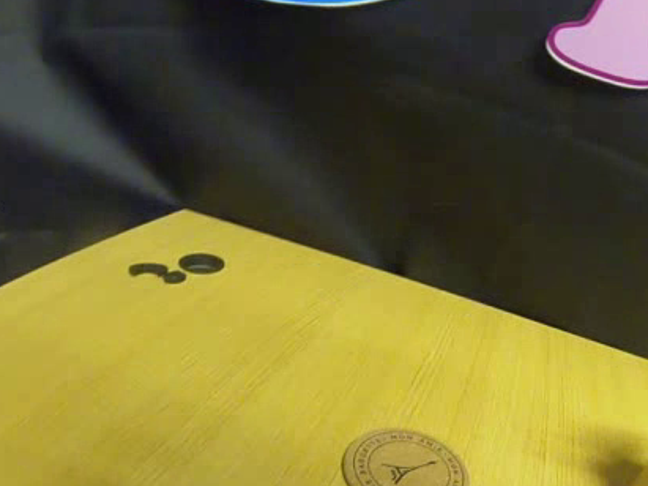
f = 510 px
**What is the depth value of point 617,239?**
Roughly 18.5 inches

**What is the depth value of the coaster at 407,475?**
Roughly 11.5 inches

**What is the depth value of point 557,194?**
Roughly 19.1 inches

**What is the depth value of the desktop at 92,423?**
Roughly 11.8 inches

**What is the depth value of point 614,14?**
Roughly 14.8 inches

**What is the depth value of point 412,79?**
Roughly 19.5 inches

